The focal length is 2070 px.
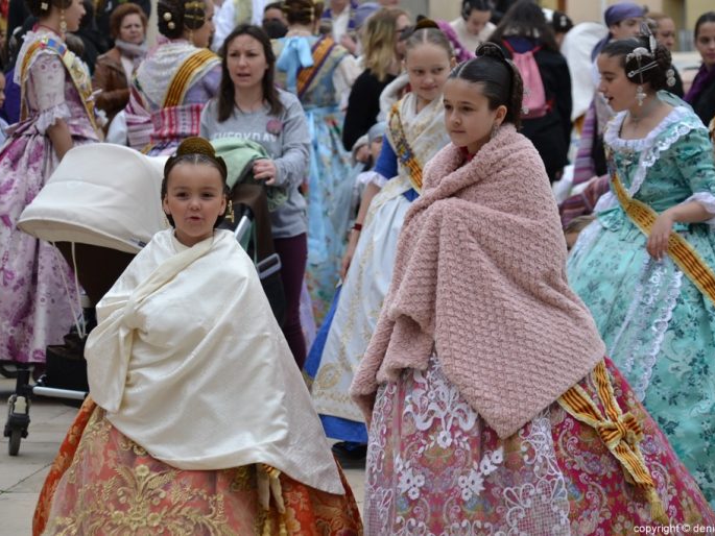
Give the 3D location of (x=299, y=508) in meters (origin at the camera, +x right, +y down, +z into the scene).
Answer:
(-0.17, 0.71, 6.12)

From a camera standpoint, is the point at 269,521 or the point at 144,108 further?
the point at 144,108

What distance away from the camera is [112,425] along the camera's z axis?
246 inches

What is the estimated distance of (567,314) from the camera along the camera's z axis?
6187mm

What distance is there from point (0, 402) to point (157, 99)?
1.83 metres

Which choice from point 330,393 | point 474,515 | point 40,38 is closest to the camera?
point 474,515

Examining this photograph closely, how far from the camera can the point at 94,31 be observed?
17497 millimetres

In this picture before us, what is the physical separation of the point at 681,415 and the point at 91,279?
106 inches

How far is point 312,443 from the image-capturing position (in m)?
6.28

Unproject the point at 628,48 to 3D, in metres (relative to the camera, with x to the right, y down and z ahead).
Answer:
(1.05, -0.85, 8.01)

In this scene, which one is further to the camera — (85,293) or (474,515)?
(85,293)

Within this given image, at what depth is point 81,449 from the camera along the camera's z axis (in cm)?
626

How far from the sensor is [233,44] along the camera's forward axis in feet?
31.7

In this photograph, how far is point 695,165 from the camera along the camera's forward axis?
779 centimetres

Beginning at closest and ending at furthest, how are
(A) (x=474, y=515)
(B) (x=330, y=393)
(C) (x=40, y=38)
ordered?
(A) (x=474, y=515)
(B) (x=330, y=393)
(C) (x=40, y=38)

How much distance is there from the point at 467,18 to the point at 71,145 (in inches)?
198

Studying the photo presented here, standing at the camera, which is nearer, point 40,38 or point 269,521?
point 269,521

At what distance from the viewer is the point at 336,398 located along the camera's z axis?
28.6ft

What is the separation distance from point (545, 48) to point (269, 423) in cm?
667

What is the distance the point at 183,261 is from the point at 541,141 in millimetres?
5823

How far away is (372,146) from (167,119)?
1208 millimetres

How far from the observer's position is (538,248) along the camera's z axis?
20.0ft

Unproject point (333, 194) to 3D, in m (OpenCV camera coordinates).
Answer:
(-0.15, -0.45, 12.67)
